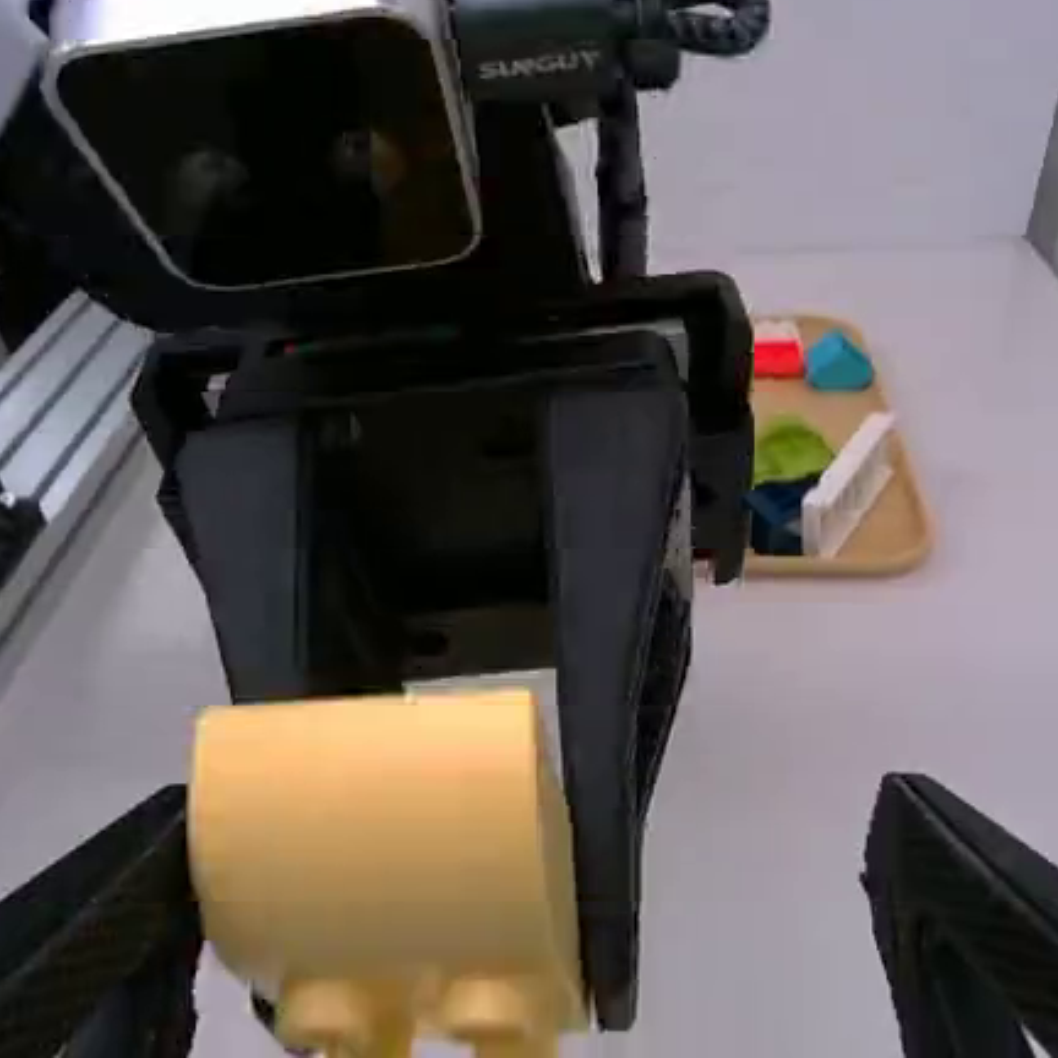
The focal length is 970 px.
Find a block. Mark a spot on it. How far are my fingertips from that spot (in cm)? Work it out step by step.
Where the fingertips would meet: pixel (548, 834), depth ≈ 9.5 cm
Block: pixel (836, 366), depth ≈ 63.6 cm
Forward = object depth - fingertip depth = 63.6 - 9.5 = 54.1 cm
Right of the fingertips ≈ 19.4 cm
Down from the fingertips ≈ -11.2 cm
Straight-line distance = sqrt(forward^2 + right^2 + down^2) = sqrt(54.1^2 + 19.4^2 + (-11.2)^2) = 58.6 cm
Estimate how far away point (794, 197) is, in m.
0.799
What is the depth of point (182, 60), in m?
0.099
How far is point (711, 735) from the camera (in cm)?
43.5
